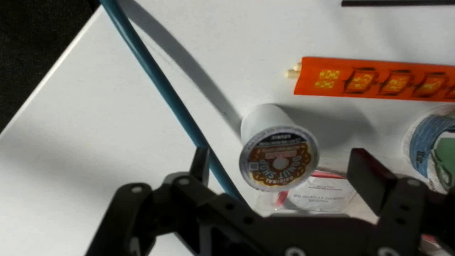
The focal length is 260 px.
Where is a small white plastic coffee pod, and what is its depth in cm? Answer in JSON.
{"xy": [278, 150], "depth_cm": 15.2}
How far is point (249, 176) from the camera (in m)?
0.160
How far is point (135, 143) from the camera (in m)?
0.197
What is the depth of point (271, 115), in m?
0.166
